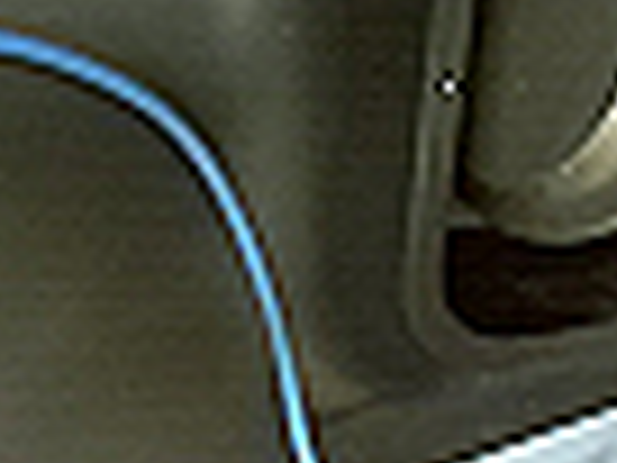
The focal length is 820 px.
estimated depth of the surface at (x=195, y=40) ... 7.2 in
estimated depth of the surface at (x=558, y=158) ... 6.3 in
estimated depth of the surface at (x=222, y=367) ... 8.2 in
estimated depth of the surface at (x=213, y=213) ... 7.7 in
